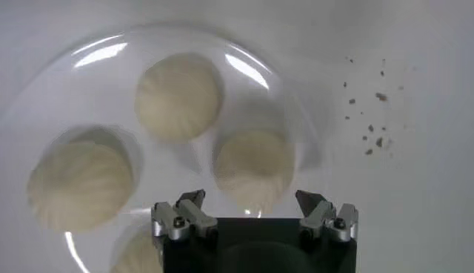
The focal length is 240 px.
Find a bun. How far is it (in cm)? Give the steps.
Position in the image: (254, 166)
Edge pixels: (231, 197), (278, 134)
Apparent size = √((278 − 231)² + (197 − 134)²) = 79 px
Actual size ≈ 8.5 cm
Distance from the camera = focal length × actual size ÷ apparent size = 240 × 8.5 ÷ 79 = 25.8 cm
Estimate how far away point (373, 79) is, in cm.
30.0
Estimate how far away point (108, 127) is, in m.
0.24
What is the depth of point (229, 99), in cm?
25.9
